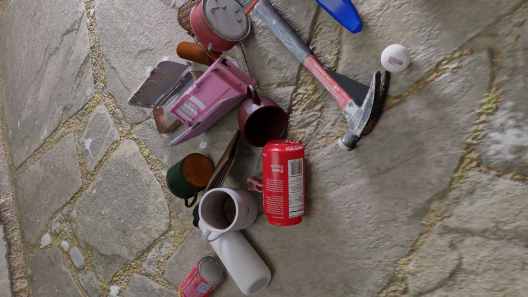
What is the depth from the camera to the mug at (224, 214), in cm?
95.4
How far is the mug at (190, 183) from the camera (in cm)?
108.1
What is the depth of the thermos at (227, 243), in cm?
102.4
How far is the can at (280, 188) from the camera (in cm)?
86.3
